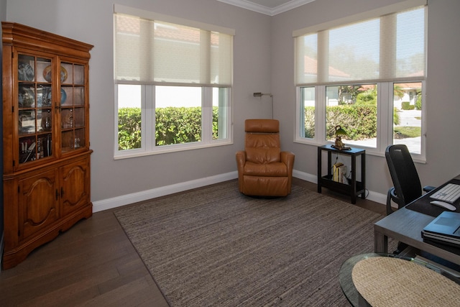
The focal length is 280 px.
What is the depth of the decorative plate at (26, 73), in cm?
250.2
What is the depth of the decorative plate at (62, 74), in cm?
271.7
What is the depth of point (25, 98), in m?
2.523
